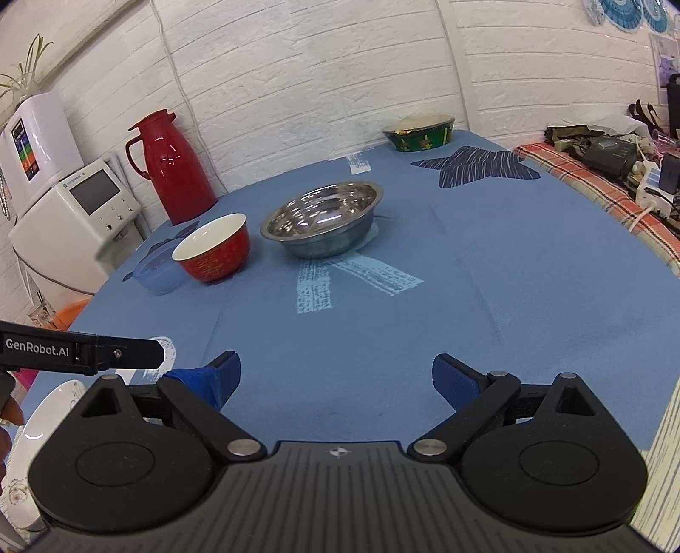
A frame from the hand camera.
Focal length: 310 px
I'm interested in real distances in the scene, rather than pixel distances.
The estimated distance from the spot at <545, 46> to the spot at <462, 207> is 693 millimetres.
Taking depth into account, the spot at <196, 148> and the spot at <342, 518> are 887 millimetres apart.
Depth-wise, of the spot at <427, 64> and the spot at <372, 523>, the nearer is the spot at <372, 523>.
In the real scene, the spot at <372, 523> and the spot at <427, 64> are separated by 824 millimetres, point to point.
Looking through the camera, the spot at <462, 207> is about 356 millimetres away.
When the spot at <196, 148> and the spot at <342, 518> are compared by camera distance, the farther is the spot at <196, 148>.
